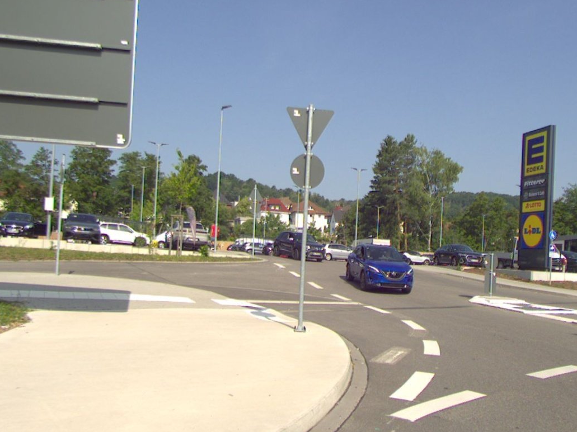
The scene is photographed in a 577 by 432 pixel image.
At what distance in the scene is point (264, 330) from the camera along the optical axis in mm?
9243

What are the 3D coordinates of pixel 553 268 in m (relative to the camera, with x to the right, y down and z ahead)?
(17.15, 3.29, 35.59)

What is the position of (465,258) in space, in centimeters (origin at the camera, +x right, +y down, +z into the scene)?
(1101, 256, 3423)

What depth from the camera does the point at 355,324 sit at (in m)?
11.5

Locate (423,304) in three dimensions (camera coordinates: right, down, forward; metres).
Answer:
(4.11, 2.60, 16.65)

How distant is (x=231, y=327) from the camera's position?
9283mm

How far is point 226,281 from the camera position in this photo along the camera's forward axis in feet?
65.1

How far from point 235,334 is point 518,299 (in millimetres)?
13086

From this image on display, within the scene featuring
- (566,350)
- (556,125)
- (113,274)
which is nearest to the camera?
(566,350)

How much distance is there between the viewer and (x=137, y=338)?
7850 mm

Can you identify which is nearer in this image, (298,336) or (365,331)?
(298,336)

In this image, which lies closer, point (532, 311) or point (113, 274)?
point (532, 311)

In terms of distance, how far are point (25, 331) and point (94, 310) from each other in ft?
8.39

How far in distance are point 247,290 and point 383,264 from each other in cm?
539

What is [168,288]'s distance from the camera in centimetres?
1511

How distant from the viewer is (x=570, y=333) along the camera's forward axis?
11.5 meters

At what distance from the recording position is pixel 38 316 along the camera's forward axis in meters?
9.81

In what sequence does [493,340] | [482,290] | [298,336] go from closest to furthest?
1. [298,336]
2. [493,340]
3. [482,290]

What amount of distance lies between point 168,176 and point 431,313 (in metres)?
16.1

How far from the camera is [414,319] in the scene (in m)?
12.8

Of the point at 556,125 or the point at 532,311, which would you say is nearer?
the point at 532,311

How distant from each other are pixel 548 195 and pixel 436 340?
24.4 metres

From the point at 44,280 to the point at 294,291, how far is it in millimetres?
7820
